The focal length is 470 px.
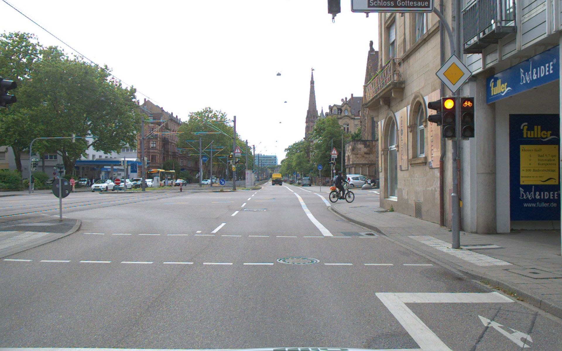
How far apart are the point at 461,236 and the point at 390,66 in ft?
26.5

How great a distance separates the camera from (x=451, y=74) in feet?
32.9

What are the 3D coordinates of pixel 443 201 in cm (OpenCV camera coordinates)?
(452, 77, 1353)

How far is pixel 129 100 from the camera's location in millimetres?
78654

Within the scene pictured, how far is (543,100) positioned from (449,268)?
22.5ft

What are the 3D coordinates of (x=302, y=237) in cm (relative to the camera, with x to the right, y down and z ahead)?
(42, 156, 1185)

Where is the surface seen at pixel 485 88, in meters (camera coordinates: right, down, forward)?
(5.14, -2.06, 12.14)

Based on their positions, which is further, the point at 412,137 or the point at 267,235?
the point at 412,137

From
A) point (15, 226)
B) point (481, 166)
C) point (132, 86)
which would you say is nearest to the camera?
point (481, 166)

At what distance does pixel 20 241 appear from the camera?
10337mm

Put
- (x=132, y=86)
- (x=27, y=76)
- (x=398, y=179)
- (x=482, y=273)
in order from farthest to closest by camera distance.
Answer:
1. (x=132, y=86)
2. (x=27, y=76)
3. (x=398, y=179)
4. (x=482, y=273)

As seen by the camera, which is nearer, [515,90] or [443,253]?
[443,253]

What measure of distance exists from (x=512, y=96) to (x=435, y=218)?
410 cm

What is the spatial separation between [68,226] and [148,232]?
2328 millimetres

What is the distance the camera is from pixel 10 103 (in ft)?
30.6

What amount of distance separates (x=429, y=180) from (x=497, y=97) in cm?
400

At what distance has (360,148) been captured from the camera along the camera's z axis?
72.2 meters

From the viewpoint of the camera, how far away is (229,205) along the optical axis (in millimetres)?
25204

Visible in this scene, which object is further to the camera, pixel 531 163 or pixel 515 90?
pixel 531 163

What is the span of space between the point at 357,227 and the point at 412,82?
5.55 m

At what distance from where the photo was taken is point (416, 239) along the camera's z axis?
1150cm

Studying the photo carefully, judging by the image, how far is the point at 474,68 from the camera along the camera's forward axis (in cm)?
1213

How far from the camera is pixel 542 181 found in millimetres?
12358
